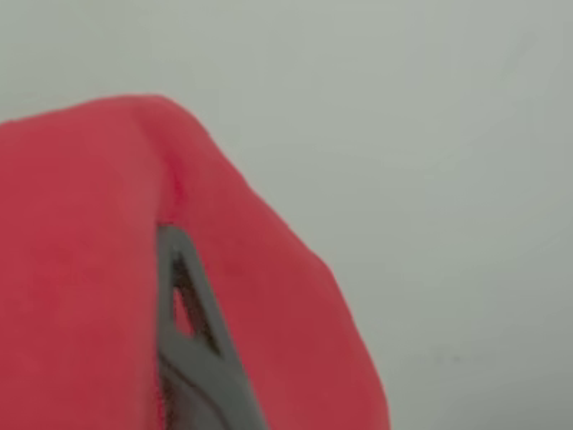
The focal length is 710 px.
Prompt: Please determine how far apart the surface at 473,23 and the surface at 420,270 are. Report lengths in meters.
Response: 0.212

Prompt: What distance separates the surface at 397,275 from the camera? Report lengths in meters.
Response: 0.644

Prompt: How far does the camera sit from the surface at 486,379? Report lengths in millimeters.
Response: 666

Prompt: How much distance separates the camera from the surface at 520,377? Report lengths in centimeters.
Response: 65.6

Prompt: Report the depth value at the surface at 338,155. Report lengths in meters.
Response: 0.606

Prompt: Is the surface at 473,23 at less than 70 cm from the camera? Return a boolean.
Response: true

